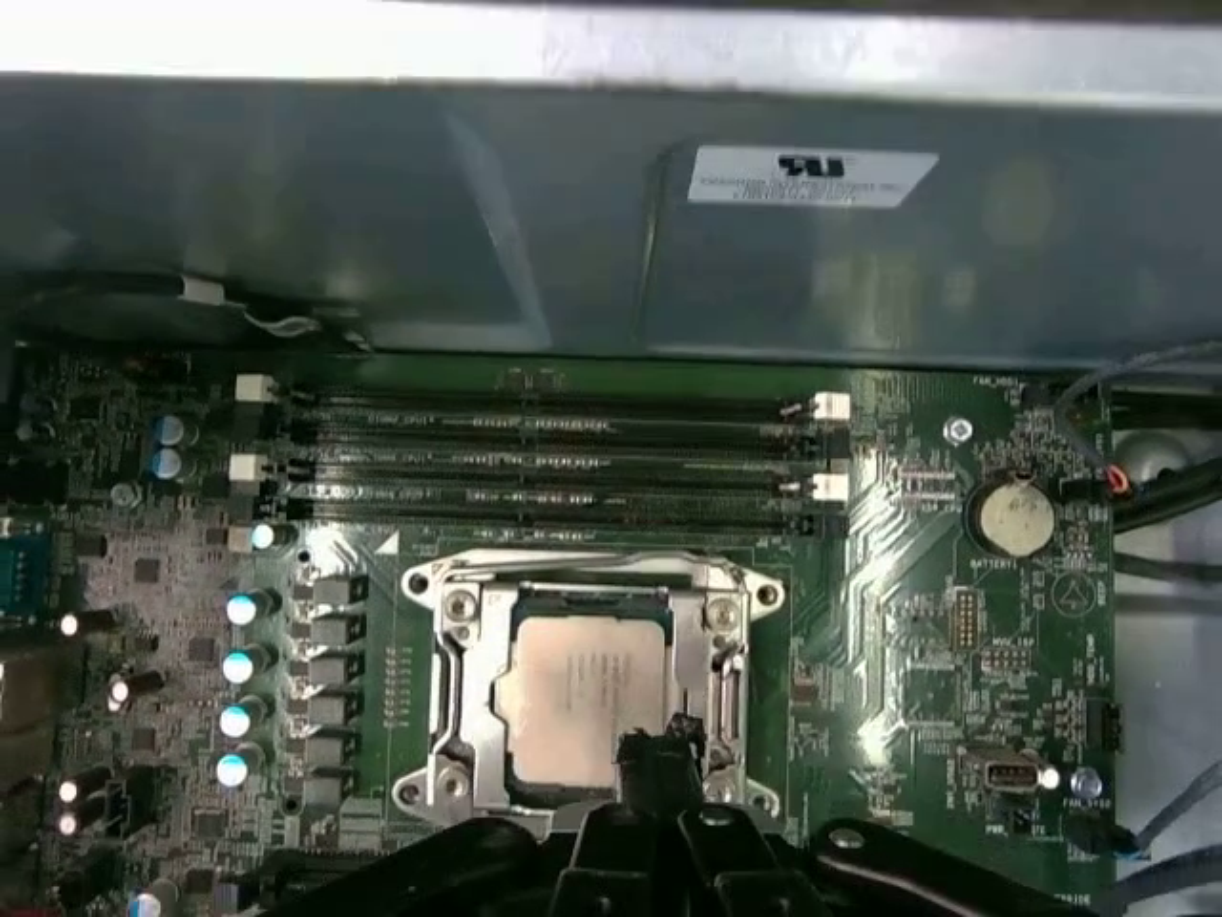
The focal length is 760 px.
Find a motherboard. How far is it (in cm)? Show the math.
Location: (281, 564)
Edge pixels: (557, 808), (563, 359)
Size in pixels = √((563 − 557)² + (808 − 359)²) = 449 px
Actual size ≈ 12.0 cm
Distance from the camera = focal length × actual size / size in pixels = 760 × 12.0 / 449 = 20.3 cm
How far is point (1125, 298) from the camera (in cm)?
14.7
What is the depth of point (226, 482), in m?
0.208
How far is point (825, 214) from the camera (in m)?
0.112
